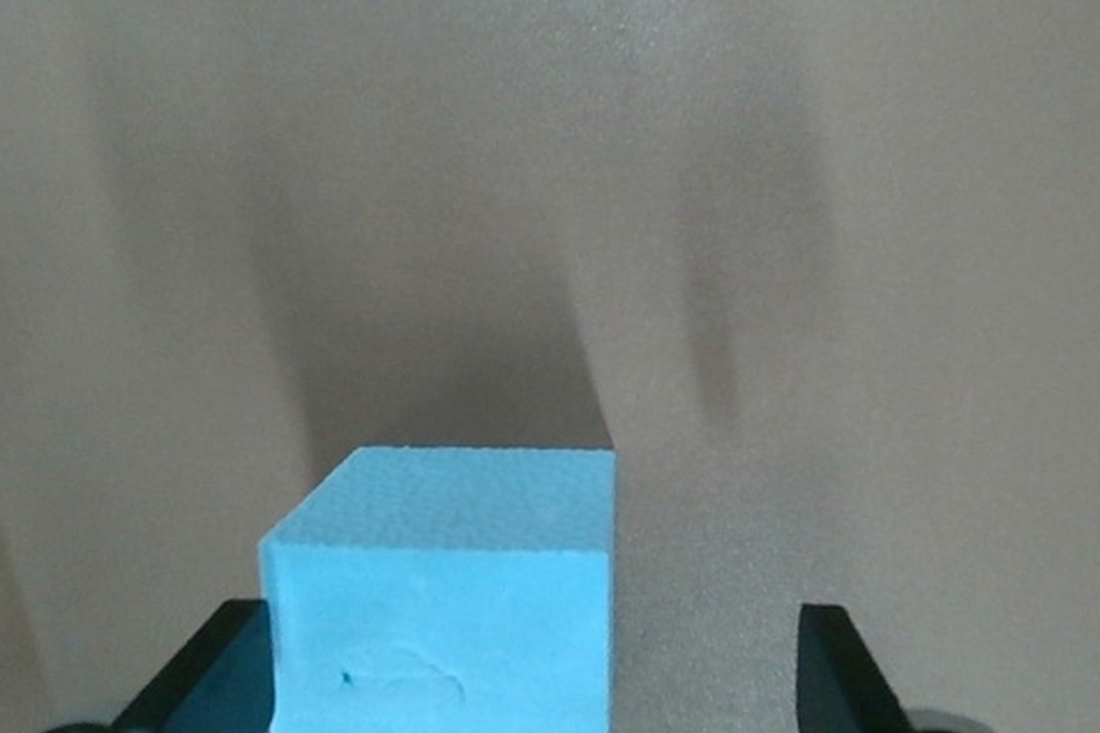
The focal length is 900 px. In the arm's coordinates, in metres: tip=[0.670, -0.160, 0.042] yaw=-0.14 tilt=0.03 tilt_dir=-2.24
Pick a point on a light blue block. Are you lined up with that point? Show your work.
Light blue block: at (437, 582)
Where the gripper would land: (534, 654)
Error right in the image ≈ -0.015 m
Error up in the image ≈ 0.020 m
Image right, in the arm's axes = (cos(yaw), sin(yaw)) = (cos(-0.14), sin(-0.14)) = (0.990, -0.140)
Image up, in the arm's axes = (-sin(yaw), cos(yaw)) = (0.140, 0.990)
Move = error right * image right + error up * image up = -0.015 * (0.990, -0.140) + 0.020 * (0.140, 0.990) = (-0.012, 0.022) m
New position = tip + move = (0.670, -0.160) + (-0.012, 0.022) = (0.658, -0.138) m
Length of the move = sqrt((-0.012)^2 + 0.022^2) = 0.025 m
Lined up (within 0.02 m)? 0.025 >= 0.02, so no
